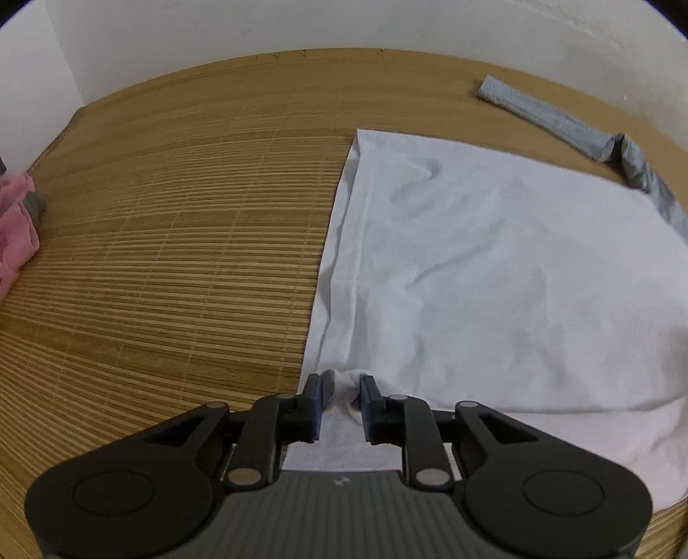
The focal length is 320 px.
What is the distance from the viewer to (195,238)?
0.802 feet

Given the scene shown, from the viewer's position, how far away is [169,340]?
200 mm

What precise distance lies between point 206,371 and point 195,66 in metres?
0.64

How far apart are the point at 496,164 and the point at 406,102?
152 millimetres

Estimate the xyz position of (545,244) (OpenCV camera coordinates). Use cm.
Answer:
(16.2, -4.5, 21.8)

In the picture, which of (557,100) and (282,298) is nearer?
(282,298)

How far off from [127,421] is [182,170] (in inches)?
10.04

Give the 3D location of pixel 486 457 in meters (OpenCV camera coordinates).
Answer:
(0.033, 0.036, 0.064)

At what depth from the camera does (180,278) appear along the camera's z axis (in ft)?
0.74

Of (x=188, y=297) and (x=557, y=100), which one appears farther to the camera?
(x=557, y=100)

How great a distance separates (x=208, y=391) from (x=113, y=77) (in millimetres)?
758

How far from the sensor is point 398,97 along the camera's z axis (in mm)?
348

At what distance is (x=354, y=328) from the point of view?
0.630 feet

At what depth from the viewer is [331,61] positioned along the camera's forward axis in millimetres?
424

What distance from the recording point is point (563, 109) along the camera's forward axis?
363 mm

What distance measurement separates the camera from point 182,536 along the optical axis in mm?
39

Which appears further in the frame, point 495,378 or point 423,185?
point 423,185
